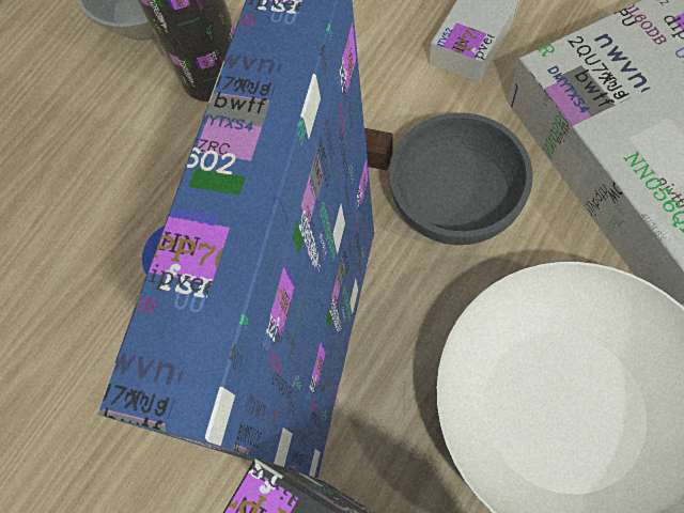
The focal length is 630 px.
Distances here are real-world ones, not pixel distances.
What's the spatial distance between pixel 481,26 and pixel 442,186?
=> About 12.5 centimetres.
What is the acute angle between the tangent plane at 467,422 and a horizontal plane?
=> About 44°.
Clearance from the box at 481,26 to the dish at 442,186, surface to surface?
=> About 4.8 centimetres.
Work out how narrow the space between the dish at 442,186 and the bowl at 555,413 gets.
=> About 3.7 centimetres.
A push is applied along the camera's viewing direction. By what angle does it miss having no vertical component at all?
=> About 68°.
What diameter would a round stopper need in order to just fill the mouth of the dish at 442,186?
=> About 8.4 centimetres.
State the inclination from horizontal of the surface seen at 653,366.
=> About 43°.
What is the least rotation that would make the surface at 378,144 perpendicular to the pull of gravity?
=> About 0°.
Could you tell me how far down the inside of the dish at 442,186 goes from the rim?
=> About 2.8 centimetres.
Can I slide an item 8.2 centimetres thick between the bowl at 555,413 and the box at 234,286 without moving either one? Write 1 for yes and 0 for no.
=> 0
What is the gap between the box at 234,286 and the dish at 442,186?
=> About 1.8 centimetres.
